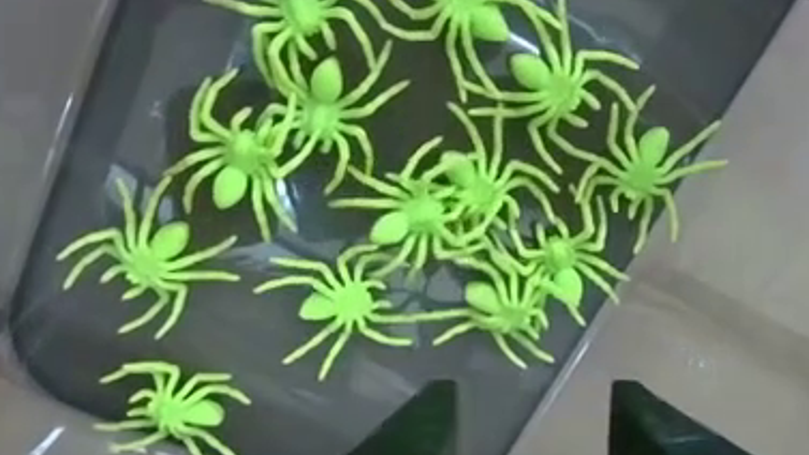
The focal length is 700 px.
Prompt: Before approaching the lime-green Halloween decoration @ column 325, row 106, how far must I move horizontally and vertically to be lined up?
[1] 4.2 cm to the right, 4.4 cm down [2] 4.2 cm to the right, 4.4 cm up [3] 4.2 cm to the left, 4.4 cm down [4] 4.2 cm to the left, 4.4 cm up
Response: [4]

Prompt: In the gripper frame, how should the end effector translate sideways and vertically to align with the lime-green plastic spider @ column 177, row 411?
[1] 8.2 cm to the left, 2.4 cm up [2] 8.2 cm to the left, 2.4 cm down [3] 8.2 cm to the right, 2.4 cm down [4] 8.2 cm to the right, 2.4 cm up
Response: [2]

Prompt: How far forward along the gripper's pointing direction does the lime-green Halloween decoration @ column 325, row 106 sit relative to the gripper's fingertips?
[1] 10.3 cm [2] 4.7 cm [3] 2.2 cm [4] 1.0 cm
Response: [2]

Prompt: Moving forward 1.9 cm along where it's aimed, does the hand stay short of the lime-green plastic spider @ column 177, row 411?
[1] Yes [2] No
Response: [1]

